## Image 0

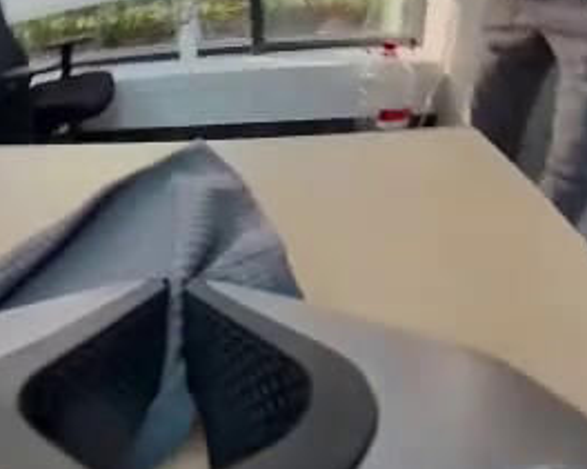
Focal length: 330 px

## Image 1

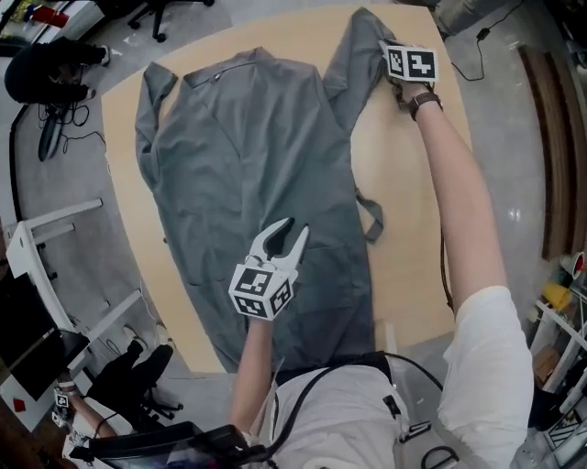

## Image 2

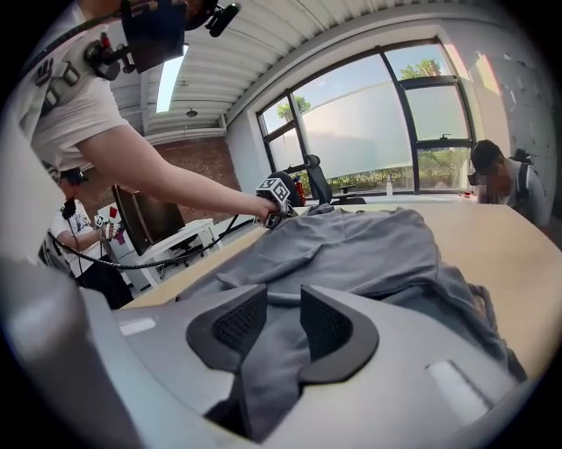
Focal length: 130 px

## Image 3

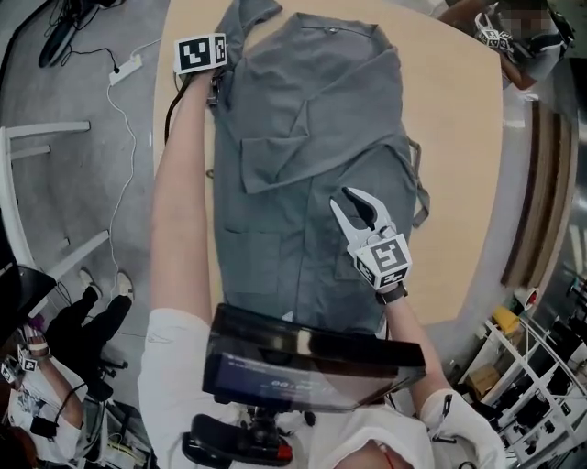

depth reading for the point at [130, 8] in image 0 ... 5 ft
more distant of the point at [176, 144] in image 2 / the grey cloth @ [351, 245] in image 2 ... the point at [176, 144] in image 2
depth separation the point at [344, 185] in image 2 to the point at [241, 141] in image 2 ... 2 ft
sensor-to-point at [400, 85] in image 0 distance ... 5 ft
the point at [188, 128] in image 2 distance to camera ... 8 ft
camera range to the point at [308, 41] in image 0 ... 5 ft
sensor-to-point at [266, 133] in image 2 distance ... 8 ft
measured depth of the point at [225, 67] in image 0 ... 5 ft
